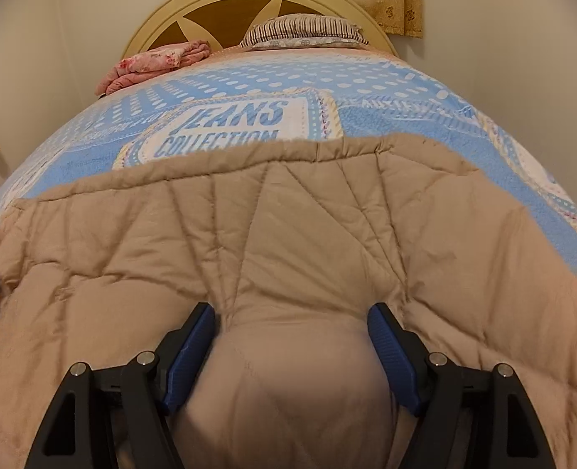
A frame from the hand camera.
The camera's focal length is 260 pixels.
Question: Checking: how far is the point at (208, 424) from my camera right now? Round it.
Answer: approx. 6 cm

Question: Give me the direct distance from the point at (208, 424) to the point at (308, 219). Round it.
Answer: approx. 11 cm

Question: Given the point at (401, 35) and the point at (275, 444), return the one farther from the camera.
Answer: the point at (401, 35)

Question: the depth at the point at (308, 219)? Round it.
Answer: approx. 14 cm

